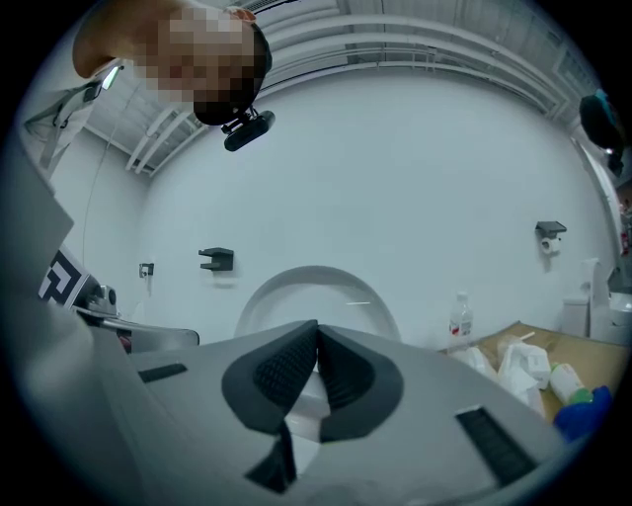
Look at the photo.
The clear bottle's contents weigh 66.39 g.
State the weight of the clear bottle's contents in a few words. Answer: 66.39 g
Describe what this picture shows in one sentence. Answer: A wide-angle gripper camera looks out over a pale surface in a white room, with a person at the upper left and a bottle and other items at the lower right.
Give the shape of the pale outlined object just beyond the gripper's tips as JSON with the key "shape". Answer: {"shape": "round"}
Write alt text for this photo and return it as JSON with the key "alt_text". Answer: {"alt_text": "Fisheye view past dark gripper fingers toward a white surface, with a clear bottle and assorted items on the right and a person with a blurred face at the top left."}
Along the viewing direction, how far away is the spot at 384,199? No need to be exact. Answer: 52 centimetres, roughly.
